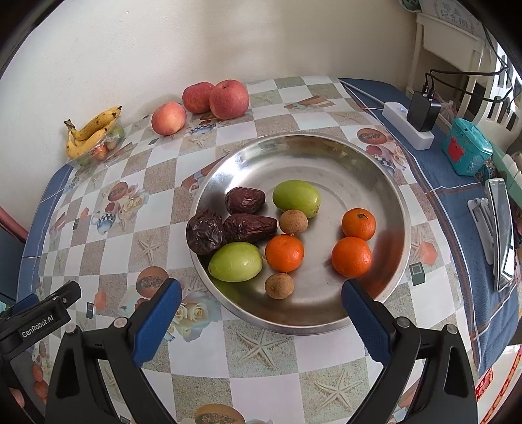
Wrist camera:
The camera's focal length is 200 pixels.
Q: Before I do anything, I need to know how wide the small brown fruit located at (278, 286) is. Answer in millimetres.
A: Just about 27 mm.
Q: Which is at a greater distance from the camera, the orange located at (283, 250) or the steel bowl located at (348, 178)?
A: Looks like the steel bowl.
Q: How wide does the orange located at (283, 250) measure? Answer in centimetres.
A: 3.6 cm, roughly.
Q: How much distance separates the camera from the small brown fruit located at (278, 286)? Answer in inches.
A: The small brown fruit located at (278, 286) sits about 6.9 in away.
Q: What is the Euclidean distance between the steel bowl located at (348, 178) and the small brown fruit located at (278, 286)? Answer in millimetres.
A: I'd say 163 mm.
